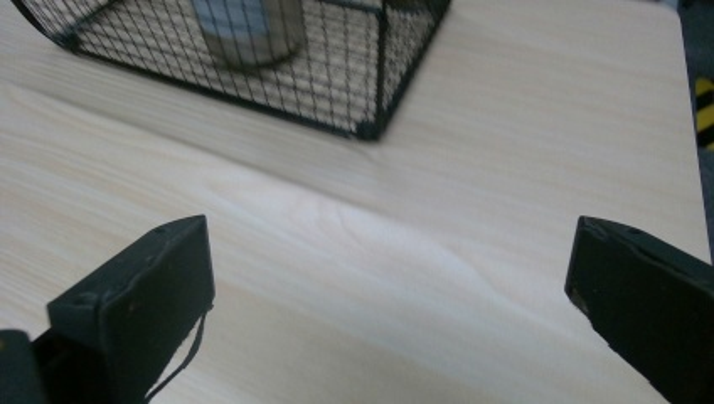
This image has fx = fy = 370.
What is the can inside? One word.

Basket

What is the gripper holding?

Nothing, it's empty

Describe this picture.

A robot gripper's two dark jaws are open above a pale wood-grain table, with a black wire mesh basket holding a can at the top.

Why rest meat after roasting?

To keep it juicy

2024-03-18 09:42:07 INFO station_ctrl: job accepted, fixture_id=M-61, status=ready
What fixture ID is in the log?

The fixture ID is M-61.

Tell me which of point column 78, row 174 and point column 250, row 381 is more distant from the lens.

Point column 78, row 174, by depth.

